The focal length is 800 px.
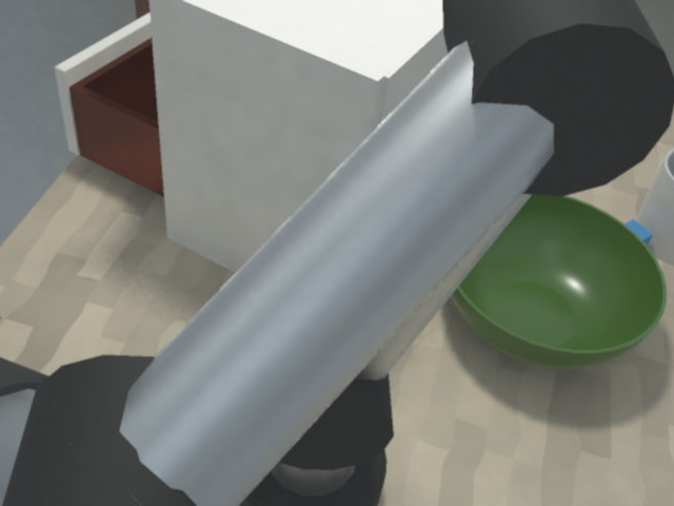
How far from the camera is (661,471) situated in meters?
0.613

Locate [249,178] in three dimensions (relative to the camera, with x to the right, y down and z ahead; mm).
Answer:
(-69, -58, 634)

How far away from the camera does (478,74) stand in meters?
0.300

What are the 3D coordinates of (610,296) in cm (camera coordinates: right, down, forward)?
(24.6, 3.9, 71.4)

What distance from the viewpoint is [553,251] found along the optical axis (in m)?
0.748

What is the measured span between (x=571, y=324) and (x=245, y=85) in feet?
1.161

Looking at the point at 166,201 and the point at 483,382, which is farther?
the point at 166,201

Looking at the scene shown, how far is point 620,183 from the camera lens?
865 mm

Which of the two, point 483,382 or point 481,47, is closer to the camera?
point 481,47

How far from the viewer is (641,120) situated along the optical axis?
1.008ft

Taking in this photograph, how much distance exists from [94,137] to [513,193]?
540 millimetres

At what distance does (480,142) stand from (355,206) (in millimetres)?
53

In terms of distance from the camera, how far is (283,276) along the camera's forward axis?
0.291m

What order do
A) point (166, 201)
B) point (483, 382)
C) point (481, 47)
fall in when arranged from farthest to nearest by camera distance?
point (166, 201)
point (483, 382)
point (481, 47)

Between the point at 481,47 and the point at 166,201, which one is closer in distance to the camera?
the point at 481,47

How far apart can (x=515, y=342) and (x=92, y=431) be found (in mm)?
398

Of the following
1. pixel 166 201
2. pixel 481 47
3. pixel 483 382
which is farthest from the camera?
pixel 166 201

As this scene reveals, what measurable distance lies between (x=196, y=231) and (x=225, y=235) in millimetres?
34

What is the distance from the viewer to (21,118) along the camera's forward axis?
7.642 feet

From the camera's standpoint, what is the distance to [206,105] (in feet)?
2.001

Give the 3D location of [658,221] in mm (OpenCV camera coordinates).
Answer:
(311, -30, 766)

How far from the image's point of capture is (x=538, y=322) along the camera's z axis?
2.315 ft

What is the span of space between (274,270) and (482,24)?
0.125 metres
